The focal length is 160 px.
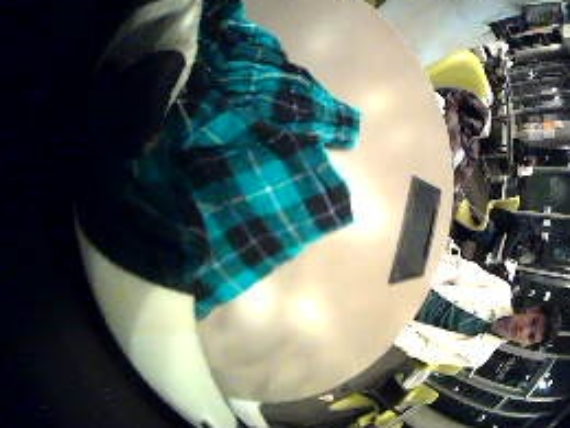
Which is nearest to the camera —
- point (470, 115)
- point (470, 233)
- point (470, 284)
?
point (470, 115)

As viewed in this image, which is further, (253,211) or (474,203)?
(474,203)

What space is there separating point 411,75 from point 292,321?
1.716 ft

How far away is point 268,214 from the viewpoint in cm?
18.6

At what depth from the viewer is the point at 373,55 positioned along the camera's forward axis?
7.06 inches

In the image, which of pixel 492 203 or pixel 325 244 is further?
pixel 492 203

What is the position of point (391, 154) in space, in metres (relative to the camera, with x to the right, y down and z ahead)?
(0.175, -0.101, 0.227)

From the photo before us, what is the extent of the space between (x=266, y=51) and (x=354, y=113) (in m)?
0.142

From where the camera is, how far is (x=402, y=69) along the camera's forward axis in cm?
19.0

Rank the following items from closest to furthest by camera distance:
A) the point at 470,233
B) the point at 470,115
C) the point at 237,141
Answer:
the point at 237,141 < the point at 470,115 < the point at 470,233

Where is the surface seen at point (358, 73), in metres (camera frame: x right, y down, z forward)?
(0.093, -0.223, 0.186)

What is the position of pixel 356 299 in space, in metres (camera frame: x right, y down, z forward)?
(0.112, 0.160, 0.270)

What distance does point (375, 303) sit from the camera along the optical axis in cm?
28.6

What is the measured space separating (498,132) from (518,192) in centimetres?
149.7

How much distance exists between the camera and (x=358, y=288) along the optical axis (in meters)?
0.266

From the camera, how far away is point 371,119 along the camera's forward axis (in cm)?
20.8

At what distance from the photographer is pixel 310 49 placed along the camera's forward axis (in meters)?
0.170

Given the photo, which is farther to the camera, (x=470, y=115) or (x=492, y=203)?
(x=492, y=203)

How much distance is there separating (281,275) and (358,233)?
129 mm

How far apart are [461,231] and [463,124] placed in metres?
2.019

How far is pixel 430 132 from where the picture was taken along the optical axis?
23.3 cm

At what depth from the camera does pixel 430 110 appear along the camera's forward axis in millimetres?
221

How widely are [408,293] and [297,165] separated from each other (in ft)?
1.270
